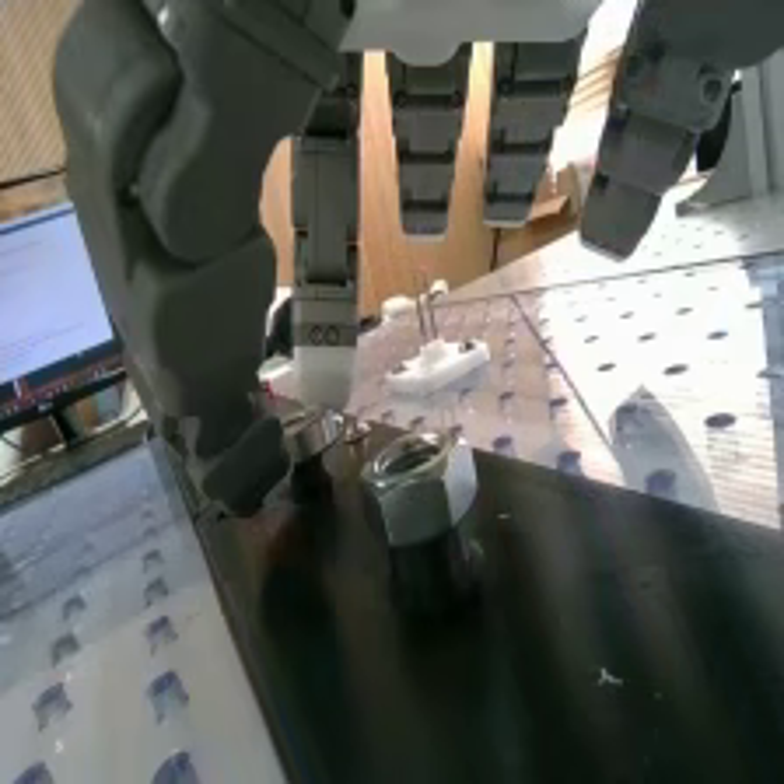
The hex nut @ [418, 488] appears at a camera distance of 8 centimeters.
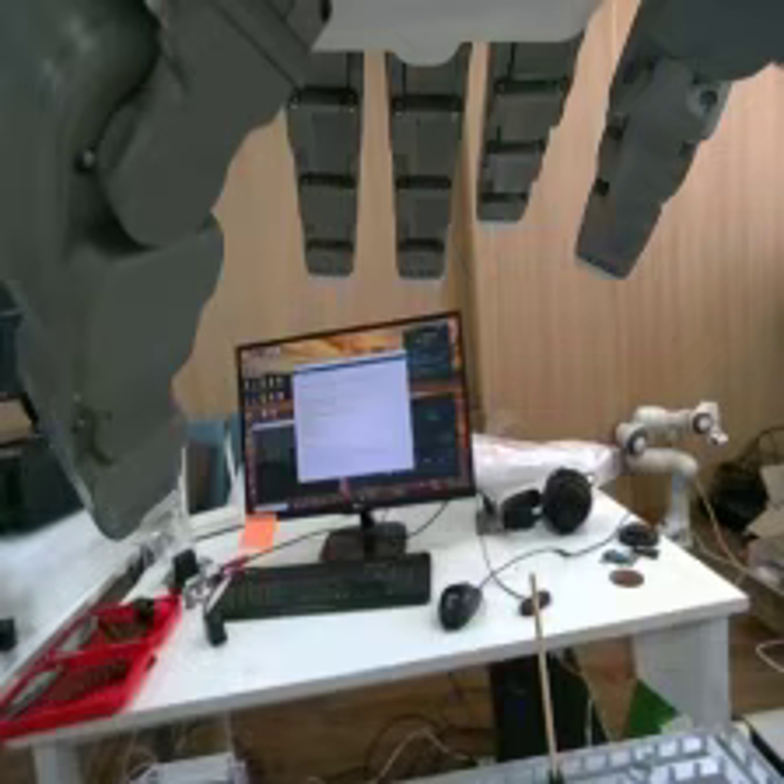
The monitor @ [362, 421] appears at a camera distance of 110 centimeters.
